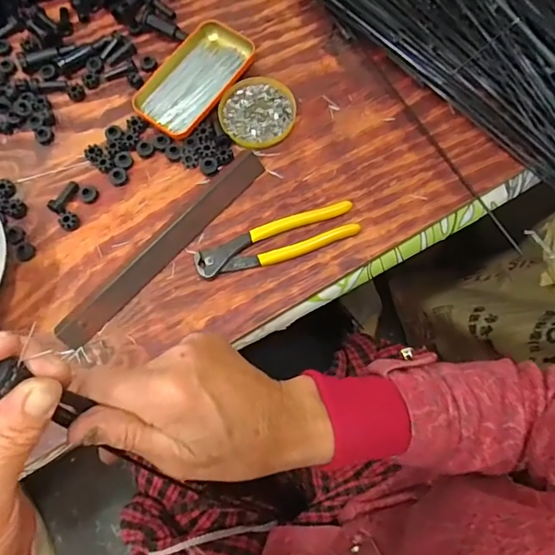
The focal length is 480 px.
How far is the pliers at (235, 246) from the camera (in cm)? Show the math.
Edges: (194, 259), (353, 206)
True size across the view ≈ 16.7 cm
Size in pixels = √((353 - 194)² + (259 - 206)²) = 168 px
Depth = focal length · true size / size in pixels = 480 · 16.7 / 168 = 47.7 cm
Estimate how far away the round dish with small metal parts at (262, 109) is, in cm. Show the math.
Edges: (217, 112), (296, 112)
True size across the view ≈ 8.7 cm
Size in pixels = 296 - 217 = 79 px
Depth = focal length · true size / size in pixels = 480 · 8.7 / 79 = 52.9 cm
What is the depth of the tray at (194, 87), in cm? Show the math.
Edges: (236, 30), (153, 125)
True size across the view ≈ 14.1 cm
Size in pixels = √((236 - 153)² + (125 - 30)²) = 126 px
Depth = focal length · true size / size in pixels = 480 · 14.1 / 126 = 53.7 cm
